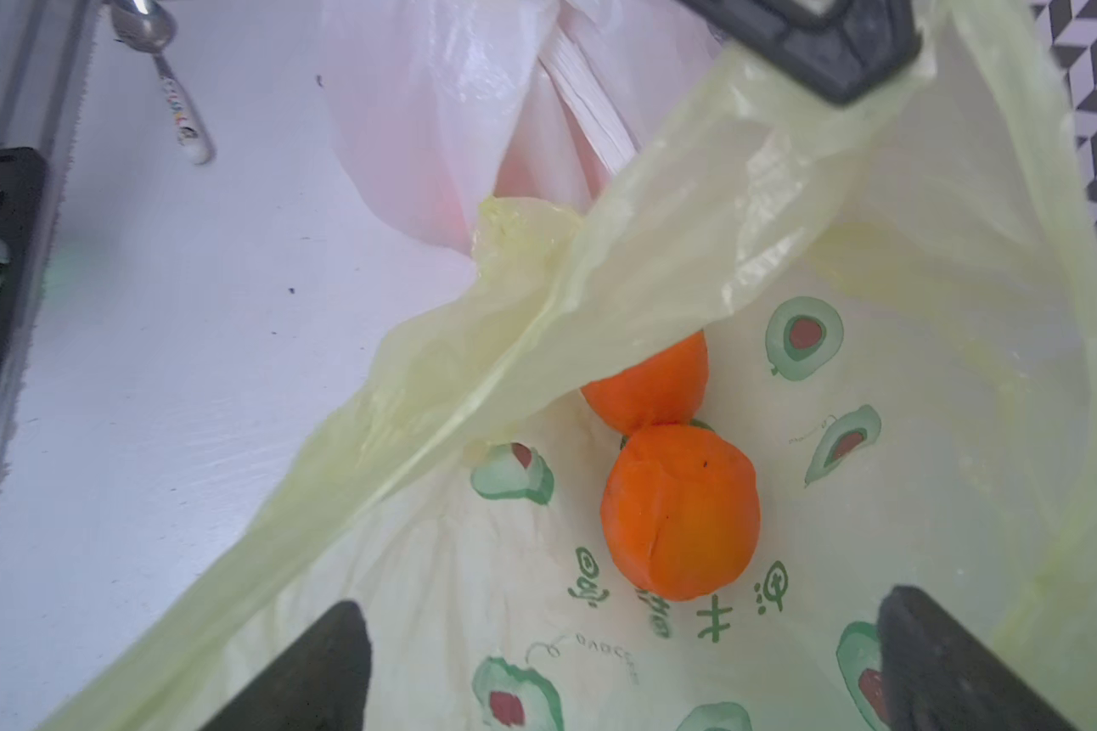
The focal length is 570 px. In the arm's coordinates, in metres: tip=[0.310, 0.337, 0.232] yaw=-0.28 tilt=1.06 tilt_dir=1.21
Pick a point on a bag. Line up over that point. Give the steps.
Bag: pixel (581, 682)
Where the gripper would land: (518, 672)
Offset right in the picture ≈ 0.027 m
Offset up in the picture ≈ -0.004 m
Picture right, in the arm's axes = (cos(yaw), sin(yaw)) = (cos(-0.28), sin(-0.28)) = (0.961, -0.276)
Picture up, in the arm's axes = (-sin(yaw), cos(yaw)) = (0.276, 0.961)
Move = offset right × picture right + offset up × picture up = 0.027 × (0.961, -0.276) + (-0.004) × (0.276, 0.961) = (0.025, -0.011) m
Goal = tip + move = (0.310, 0.337) + (0.025, -0.011) = (0.335, 0.326) m
Length of the move = √(0.025² + (-0.011)²) = 0.027 m
Lined up to begin with (within 0.02 m)? 0.027 ≥ 0.02, so no
